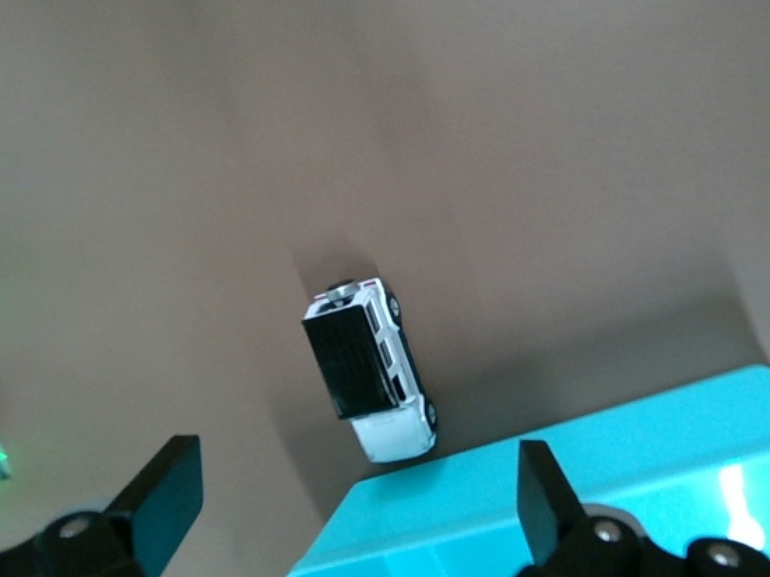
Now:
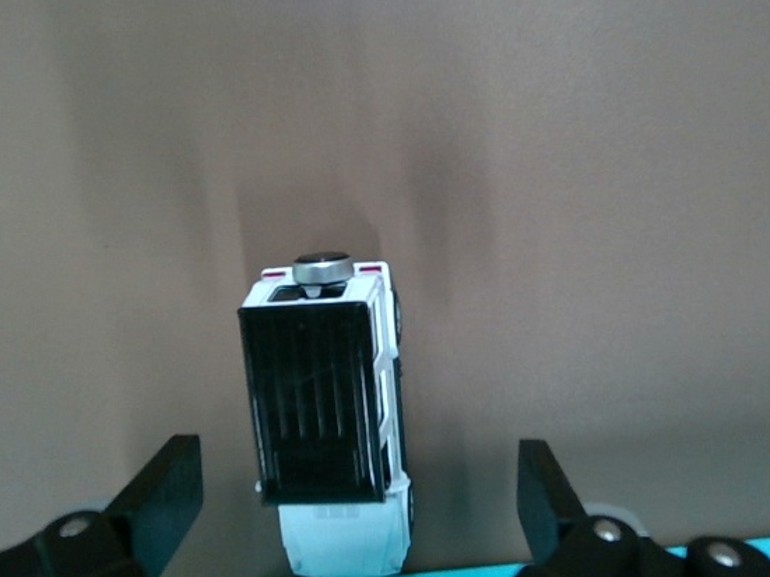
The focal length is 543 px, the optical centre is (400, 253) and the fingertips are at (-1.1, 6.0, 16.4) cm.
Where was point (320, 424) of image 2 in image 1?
[355, 371]
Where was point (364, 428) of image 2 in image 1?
[377, 370]
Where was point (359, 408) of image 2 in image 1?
[372, 360]
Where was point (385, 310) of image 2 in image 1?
[380, 305]
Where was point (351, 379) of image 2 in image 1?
[364, 345]
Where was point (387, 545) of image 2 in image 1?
[416, 435]
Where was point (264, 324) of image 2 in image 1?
[315, 326]
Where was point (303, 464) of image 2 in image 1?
[352, 394]
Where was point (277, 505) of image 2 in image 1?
[350, 420]
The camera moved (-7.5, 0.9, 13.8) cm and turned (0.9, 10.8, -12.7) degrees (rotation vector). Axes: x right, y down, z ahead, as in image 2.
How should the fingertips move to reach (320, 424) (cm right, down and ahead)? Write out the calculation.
In image 1: (355, 371)
Lens distortion: small
Without the rotation = (355, 371) rotated by (-0.9, -10.8, 12.7) degrees = (222, 360)
Parallax in x = 222 - 320 = -98 px
Pixels from centre = 222 - 400 = -178 px
Depth = (focal length * move right - pixels from centre * move ahead) / parallax = (543 * (-7.5) - (-178) * 13.8) / (-98) = (-4072.5 - (-2456.4)) / (-98) = -1616.1 / (-98) = 16.5 cm
Right of the camera = (x - centre x) * depth / focal length = (320 - 400) * 16.5 / 543 = -2.4 cm
Down from the camera = (y - centre y) * depth / focal length = (424 - 253) * 16.5 / 543 = 5.2 cm
Offset = (right, down, depth) - fingertips = (-2.4, 5.2, 16.5) - (-1.1, 6.0, 16.4) = (-1.3, -0.8, 0.1) cm
Between the fingers? yes
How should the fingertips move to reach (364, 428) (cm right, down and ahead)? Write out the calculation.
In image 1: (377, 370)
Lens distortion: small
Without the rotation = (377, 370) rotated by (-0.9, -10.8, 12.7) degrees = (246, 363)
Parallax in x = 246 - 364 = -118 px
Pixels from centre = 246 - 400 = -154 px
Depth = (focal length * move right - pixels from centre * move ahead) / parallax = (543 * (-7.5) - (-154) * 13.8) / (-118) = (-4072.5 - (-2125.2)) / (-118) = -1947.3 / (-118) = 16.5 cm
Right of the camera = (x - centre x) * depth / focal length = (364 - 400) * 16.5 / 543 = -1.1 cm
Down from the camera = (y - centre y) * depth / focal length = (428 - 253) * 16.5 / 543 = 5.3 cm
Offset = (right, down, depth) - fingertips = (-1.1, 5.3, 16.5) - (-1.1, 6.0, 16.4) = (0.0, -0.7, 0.1) cm
Between the fingers? yes
